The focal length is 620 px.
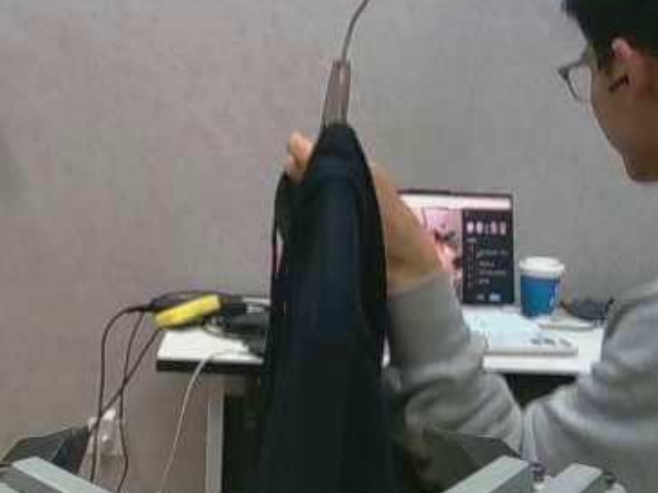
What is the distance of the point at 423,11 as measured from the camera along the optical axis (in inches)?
56.72

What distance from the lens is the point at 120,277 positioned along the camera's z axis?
1.402 metres

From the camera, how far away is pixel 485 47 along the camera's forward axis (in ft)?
4.818

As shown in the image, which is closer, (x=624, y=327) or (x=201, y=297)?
(x=624, y=327)

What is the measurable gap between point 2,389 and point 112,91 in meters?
0.756

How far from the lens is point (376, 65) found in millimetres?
1437

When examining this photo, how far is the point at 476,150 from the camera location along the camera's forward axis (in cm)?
148.9

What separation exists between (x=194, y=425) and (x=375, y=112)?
0.838 meters

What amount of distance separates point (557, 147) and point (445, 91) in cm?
28.7

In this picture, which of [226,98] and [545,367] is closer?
[545,367]

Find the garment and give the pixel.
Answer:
(326, 329)

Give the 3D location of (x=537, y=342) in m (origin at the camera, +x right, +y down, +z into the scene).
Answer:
(0.372, 0.176, 1.197)

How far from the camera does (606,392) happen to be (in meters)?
0.535

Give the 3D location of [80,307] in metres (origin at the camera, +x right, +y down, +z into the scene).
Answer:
(-0.581, 0.144, 1.396)

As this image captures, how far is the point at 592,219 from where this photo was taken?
1.546 meters

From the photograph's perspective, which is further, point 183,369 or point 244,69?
point 244,69

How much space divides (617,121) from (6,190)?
1.223 m

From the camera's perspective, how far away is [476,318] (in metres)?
1.274
